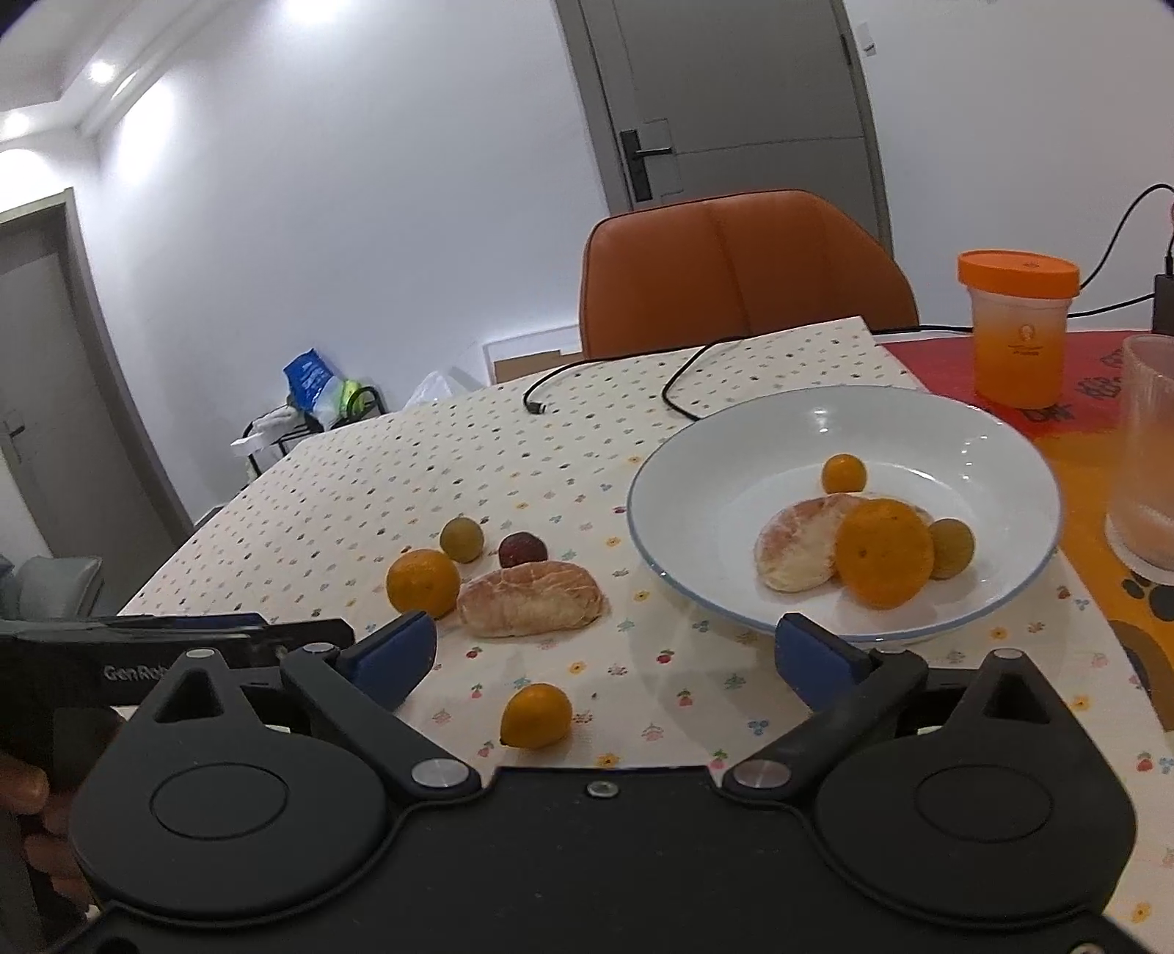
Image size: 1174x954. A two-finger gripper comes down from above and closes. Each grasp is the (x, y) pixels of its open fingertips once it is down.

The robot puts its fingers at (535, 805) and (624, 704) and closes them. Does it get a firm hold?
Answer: No

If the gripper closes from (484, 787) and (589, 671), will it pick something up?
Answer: Yes

